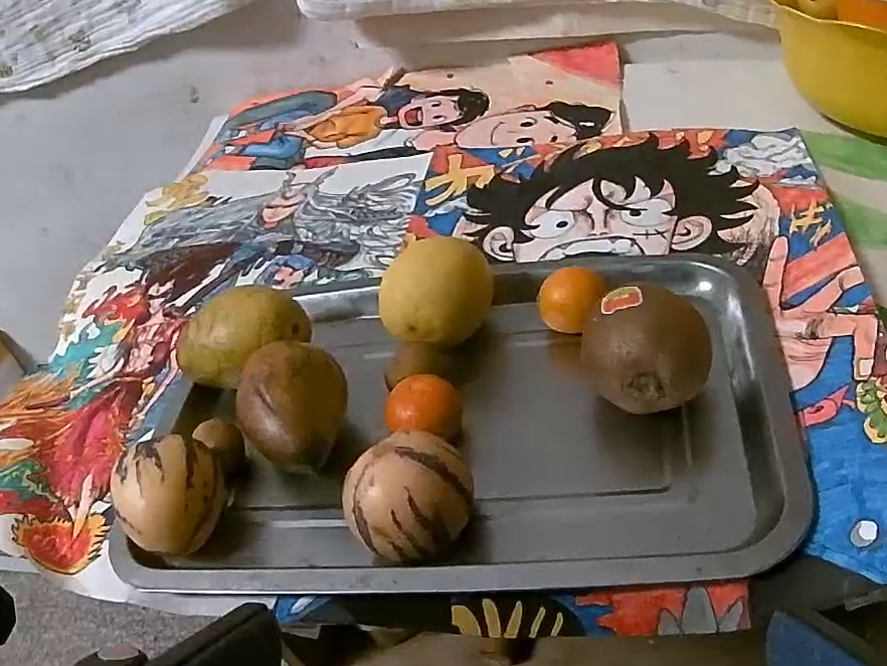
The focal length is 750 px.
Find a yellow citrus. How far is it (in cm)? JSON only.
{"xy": [435, 291], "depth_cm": 35.2}
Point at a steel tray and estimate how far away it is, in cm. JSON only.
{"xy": [677, 532], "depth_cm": 28.5}
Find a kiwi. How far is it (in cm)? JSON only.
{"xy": [647, 346], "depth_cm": 29.7}
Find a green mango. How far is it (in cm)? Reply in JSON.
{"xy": [241, 333], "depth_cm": 34.9}
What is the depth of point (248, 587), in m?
0.283
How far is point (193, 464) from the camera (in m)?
0.297
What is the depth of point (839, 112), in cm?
46.3
